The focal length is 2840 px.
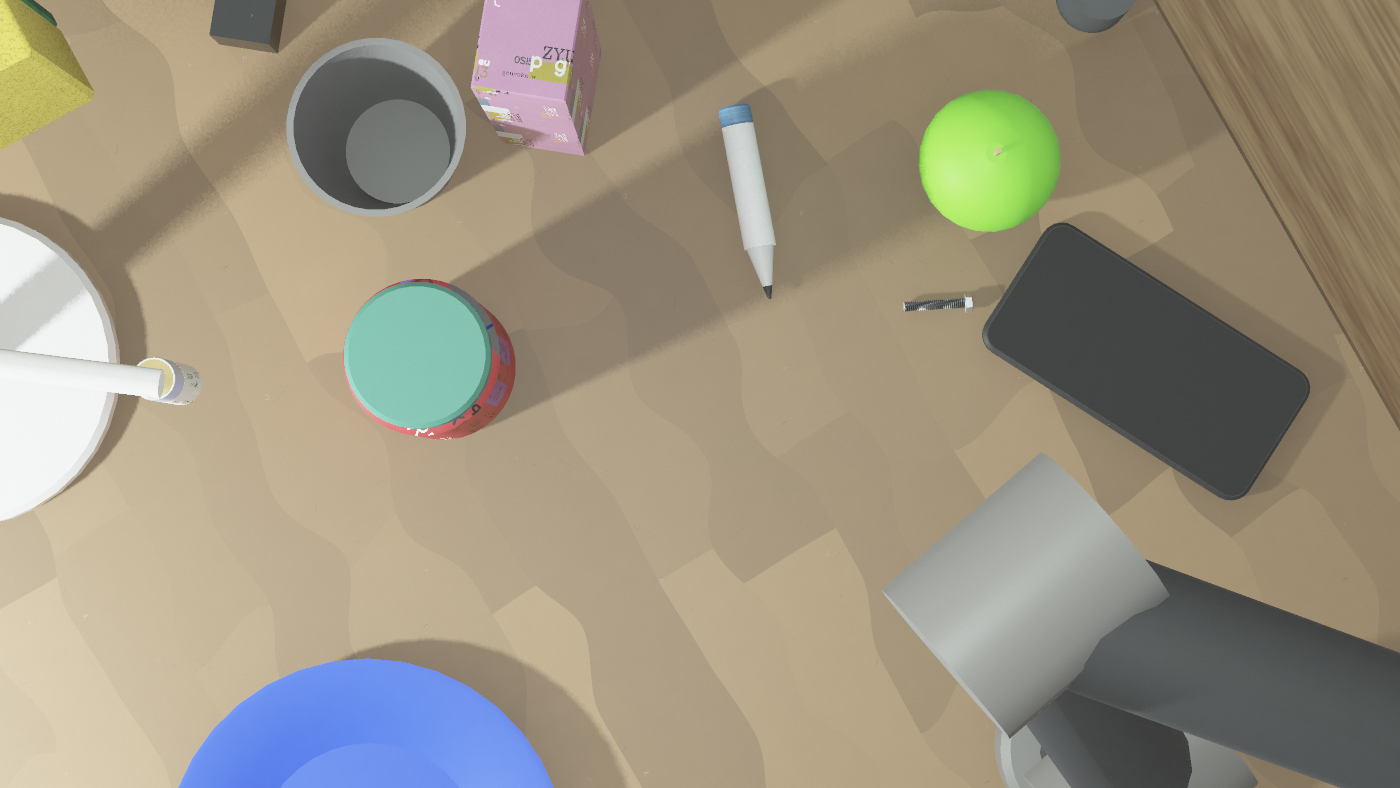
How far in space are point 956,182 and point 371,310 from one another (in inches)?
10.49

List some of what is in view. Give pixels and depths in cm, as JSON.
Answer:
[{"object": "jar", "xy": [428, 360], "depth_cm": 117.4}, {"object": "battery", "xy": [176, 381], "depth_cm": 93.5}]

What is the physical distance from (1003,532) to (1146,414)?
412mm

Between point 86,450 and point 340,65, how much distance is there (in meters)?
0.215

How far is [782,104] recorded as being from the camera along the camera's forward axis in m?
1.304

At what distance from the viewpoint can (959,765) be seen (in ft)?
4.246

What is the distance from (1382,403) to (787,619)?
0.289 metres

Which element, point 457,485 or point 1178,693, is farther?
point 457,485

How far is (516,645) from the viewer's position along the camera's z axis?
4.253 ft

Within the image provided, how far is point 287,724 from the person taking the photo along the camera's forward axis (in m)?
1.283

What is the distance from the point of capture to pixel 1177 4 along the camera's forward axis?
6.450ft

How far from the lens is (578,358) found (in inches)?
51.21

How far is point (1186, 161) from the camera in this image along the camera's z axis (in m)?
1.303

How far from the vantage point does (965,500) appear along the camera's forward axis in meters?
1.298

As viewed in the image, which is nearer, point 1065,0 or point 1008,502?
point 1008,502

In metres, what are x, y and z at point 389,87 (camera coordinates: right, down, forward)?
(-0.140, -0.138, 1.280)

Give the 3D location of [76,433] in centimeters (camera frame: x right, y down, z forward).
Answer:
(-28.2, 1.8, 128.6)

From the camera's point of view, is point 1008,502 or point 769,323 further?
point 769,323
